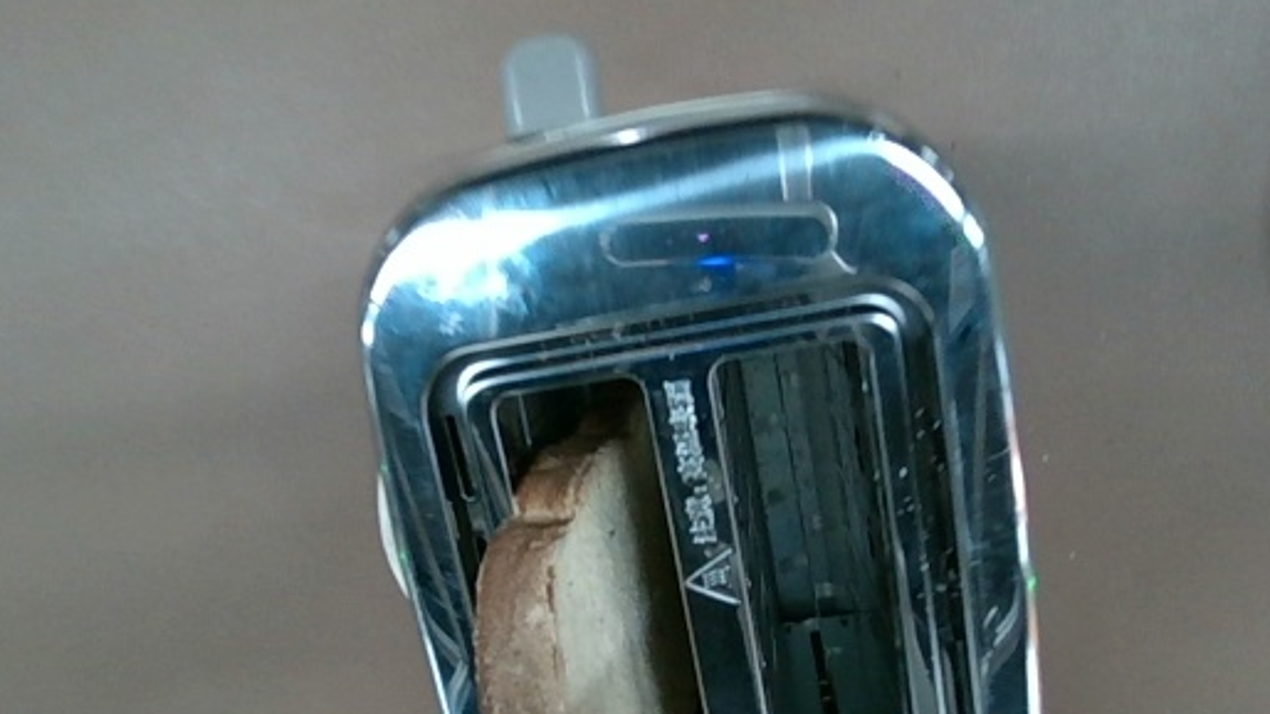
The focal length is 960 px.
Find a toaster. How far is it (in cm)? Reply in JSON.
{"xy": [759, 265], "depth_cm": 20.9}
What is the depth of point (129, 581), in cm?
45.4
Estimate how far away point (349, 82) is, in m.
0.387
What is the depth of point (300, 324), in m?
0.414
